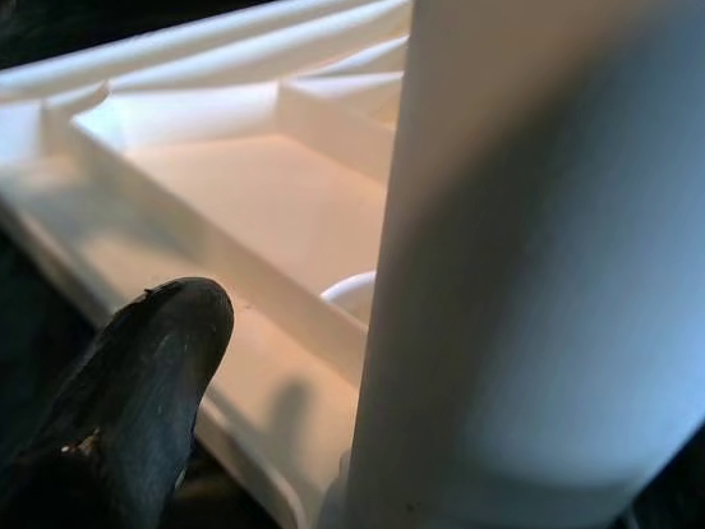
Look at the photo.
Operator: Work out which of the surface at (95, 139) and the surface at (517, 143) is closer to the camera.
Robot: the surface at (517, 143)
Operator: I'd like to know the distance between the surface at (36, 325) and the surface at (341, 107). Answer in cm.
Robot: about 15.8 centimetres
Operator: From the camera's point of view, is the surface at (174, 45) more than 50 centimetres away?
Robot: no
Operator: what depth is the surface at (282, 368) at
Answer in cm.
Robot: about 14.9 centimetres
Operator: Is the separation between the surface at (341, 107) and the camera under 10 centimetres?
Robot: no
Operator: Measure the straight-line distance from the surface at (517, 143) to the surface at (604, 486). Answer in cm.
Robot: about 4.4 centimetres
